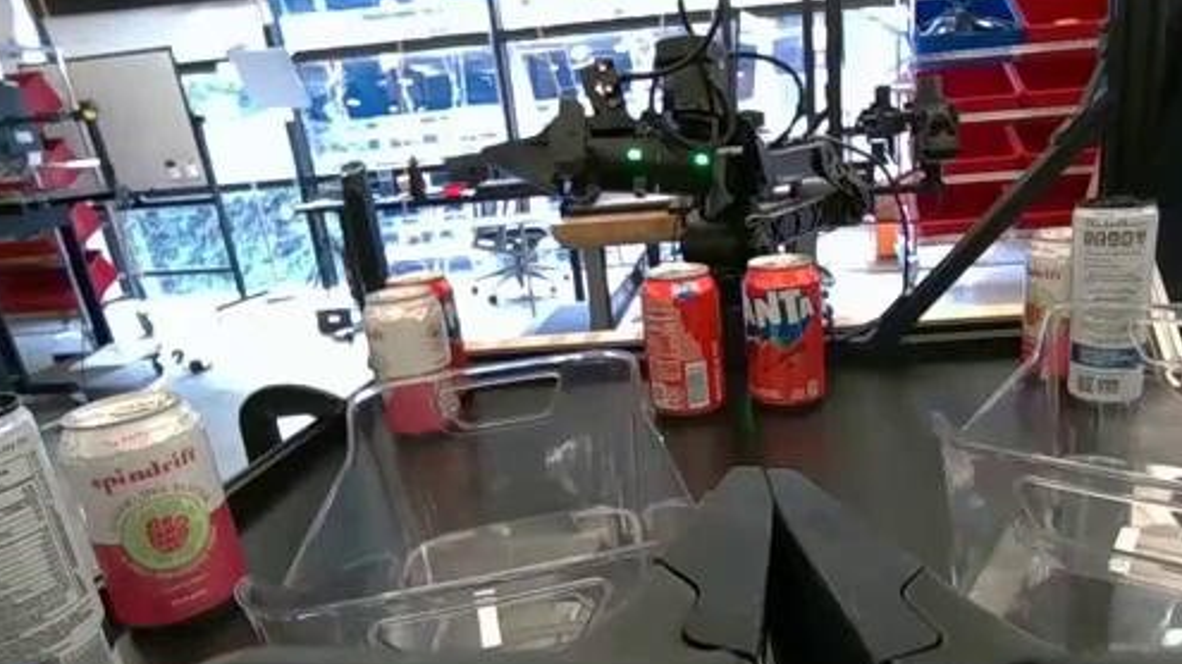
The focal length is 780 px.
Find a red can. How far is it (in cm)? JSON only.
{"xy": [779, 297], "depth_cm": 63.3}
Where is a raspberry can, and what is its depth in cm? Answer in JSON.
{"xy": [139, 462], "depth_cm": 39.8}
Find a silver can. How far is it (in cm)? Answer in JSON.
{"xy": [22, 660], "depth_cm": 32.6}
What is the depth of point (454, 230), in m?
4.01
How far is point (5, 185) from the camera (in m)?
3.54
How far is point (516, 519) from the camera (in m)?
0.52
